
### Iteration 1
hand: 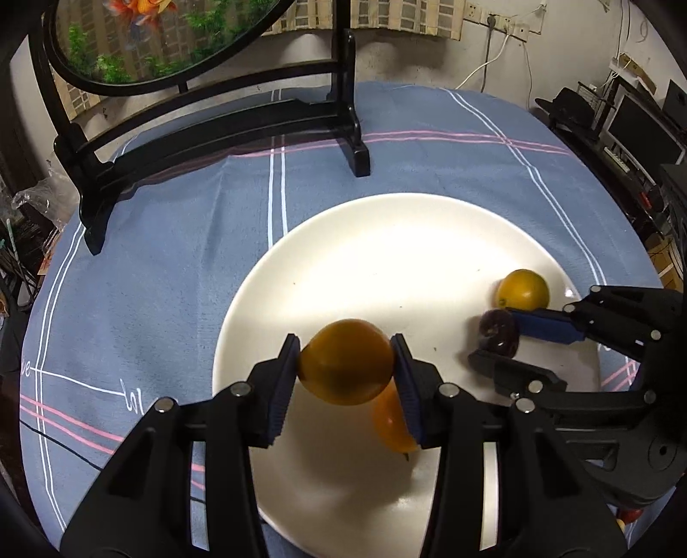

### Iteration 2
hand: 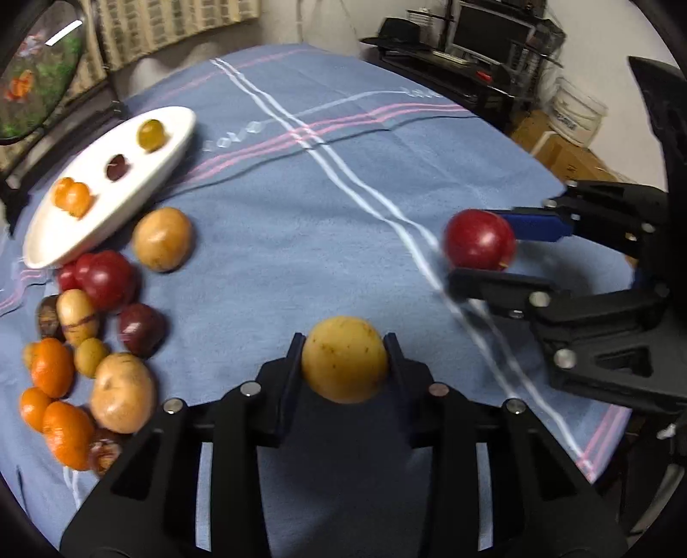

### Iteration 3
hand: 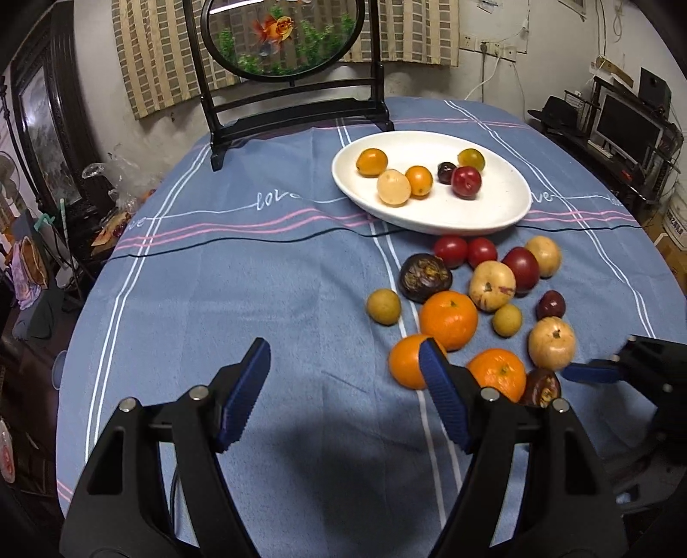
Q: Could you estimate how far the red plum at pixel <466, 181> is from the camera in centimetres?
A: 27.0
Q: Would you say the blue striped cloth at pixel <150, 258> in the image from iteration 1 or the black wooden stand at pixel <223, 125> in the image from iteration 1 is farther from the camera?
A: black wooden stand
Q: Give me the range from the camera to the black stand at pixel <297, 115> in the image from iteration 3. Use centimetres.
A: 45.5
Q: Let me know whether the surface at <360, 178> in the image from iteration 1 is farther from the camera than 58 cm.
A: nope
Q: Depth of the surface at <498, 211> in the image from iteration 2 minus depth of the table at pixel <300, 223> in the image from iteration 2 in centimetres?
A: -4.1
